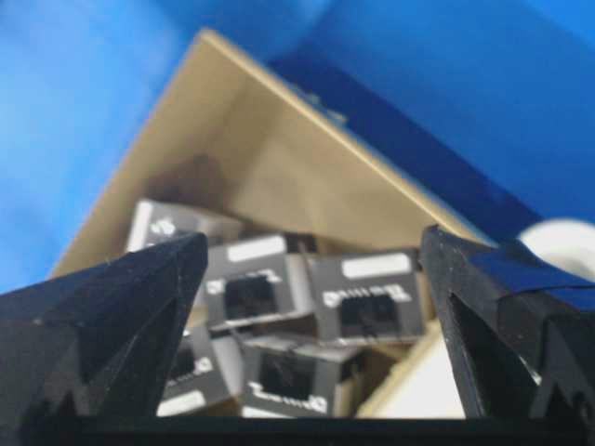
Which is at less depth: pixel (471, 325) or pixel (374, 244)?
It looks like pixel (471, 325) is nearer.
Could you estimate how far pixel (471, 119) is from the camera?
That's 0.355 m.
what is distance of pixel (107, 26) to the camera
Depth: 0.461 m.
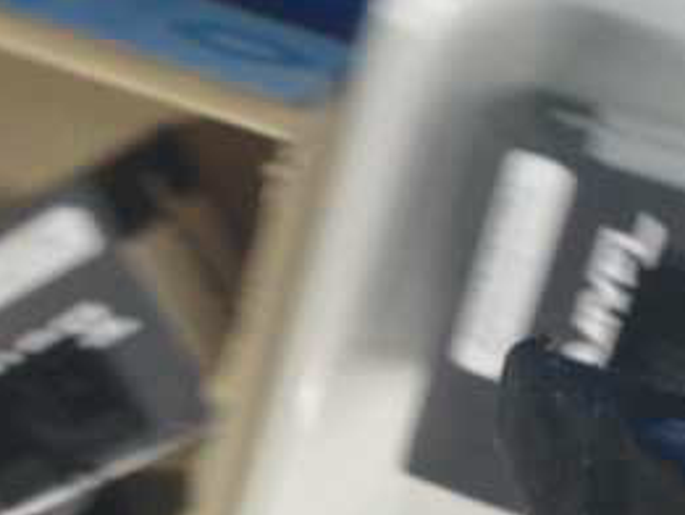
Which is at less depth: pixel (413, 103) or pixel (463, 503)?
It looks like pixel (413, 103) is nearer.
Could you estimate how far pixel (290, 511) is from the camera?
That's 0.305 m.
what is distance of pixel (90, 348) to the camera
Depth: 0.283 m.
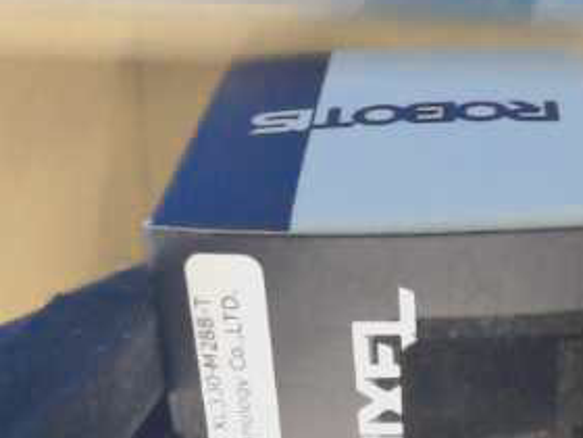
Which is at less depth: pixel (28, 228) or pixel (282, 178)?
It looks like pixel (282, 178) is nearer.
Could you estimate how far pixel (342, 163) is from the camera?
That's 0.141 m.
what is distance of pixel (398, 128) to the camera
Depth: 0.149 m.
